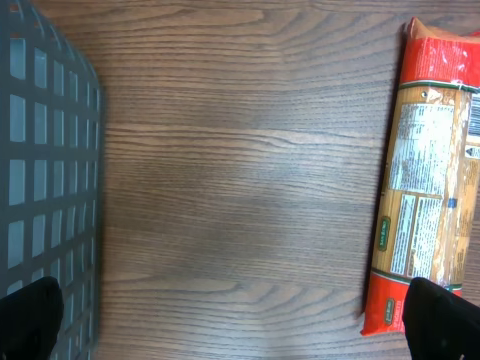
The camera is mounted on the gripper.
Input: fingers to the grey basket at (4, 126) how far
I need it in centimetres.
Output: 17.5
